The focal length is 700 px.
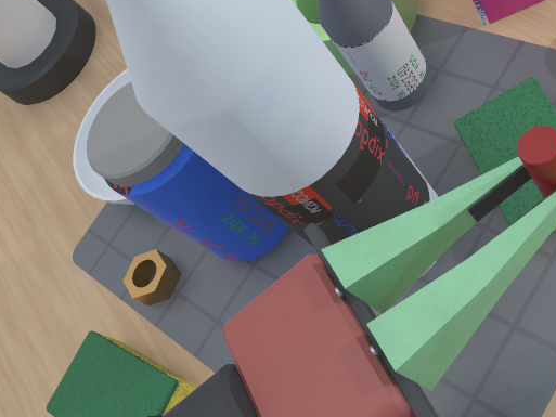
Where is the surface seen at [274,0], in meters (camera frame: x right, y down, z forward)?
(-0.001, -0.094, 0.316)

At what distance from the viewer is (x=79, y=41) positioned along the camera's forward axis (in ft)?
2.61

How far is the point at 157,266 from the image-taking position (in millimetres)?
591

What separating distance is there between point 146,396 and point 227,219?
140 millimetres

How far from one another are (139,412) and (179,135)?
0.26 meters

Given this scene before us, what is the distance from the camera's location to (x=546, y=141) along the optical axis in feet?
0.87

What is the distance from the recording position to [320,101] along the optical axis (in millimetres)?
341

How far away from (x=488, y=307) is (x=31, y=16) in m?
0.65

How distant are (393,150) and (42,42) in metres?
0.52

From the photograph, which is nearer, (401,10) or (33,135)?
(401,10)

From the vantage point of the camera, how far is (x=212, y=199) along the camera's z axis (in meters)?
0.49

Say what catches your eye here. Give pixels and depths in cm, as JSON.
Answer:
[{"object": "cylinder", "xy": [551, 165], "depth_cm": 26.5}, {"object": "jar", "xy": [177, 182], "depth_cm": 46.7}, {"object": "nut", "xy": [145, 272], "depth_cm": 61.3}]

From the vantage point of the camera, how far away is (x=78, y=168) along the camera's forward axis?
661mm

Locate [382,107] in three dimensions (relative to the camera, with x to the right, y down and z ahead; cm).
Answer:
(8.5, -8.3, 56.8)

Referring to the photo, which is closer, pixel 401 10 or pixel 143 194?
pixel 143 194

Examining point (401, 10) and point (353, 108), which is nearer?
point (353, 108)

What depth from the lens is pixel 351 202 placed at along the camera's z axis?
393mm

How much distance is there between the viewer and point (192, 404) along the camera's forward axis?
0.31 metres
